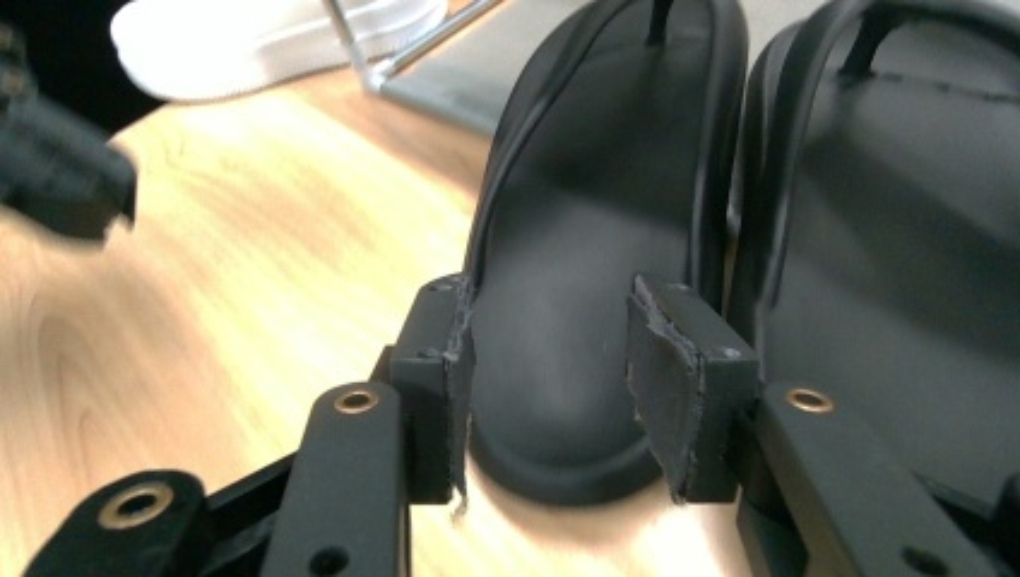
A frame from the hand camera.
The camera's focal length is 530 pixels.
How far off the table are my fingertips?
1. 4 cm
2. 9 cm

2. 9 cm

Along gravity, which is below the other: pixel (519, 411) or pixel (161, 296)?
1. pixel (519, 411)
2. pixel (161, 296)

2. pixel (161, 296)

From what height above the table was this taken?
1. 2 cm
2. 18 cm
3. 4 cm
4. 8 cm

2. 18 cm

